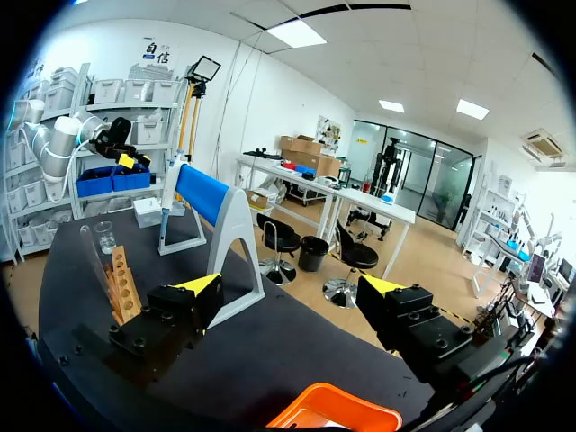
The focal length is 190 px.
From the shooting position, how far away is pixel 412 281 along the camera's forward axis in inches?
70.33

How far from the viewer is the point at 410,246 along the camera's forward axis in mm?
2681

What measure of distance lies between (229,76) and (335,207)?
7.725 ft

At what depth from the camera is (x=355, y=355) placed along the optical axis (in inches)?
11.18

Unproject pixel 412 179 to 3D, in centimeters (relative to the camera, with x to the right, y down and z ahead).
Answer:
(350.2, -89.2, 464.5)

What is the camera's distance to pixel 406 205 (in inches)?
191.12

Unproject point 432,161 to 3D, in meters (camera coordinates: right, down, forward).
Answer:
(3.965, -1.374, 4.138)

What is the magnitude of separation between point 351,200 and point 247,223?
148.7 cm

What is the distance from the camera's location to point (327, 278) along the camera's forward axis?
67.23 inches

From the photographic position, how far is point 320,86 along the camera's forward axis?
3710mm

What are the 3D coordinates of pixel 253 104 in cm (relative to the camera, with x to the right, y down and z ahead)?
(-62.2, -171.1, 270.0)

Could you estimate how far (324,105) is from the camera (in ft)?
13.351

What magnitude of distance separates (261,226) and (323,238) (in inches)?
47.39

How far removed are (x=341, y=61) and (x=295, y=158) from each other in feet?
6.442

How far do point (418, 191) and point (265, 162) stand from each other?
4.592 meters

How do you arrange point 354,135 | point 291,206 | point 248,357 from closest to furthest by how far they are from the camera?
point 248,357 → point 291,206 → point 354,135

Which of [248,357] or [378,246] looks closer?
[248,357]

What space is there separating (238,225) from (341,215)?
3325 mm

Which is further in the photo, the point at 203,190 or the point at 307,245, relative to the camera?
the point at 307,245

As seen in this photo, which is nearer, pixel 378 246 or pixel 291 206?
pixel 378 246

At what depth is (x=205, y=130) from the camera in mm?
2275

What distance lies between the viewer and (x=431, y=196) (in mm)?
4335

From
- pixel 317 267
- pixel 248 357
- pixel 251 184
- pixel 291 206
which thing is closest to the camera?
pixel 248 357
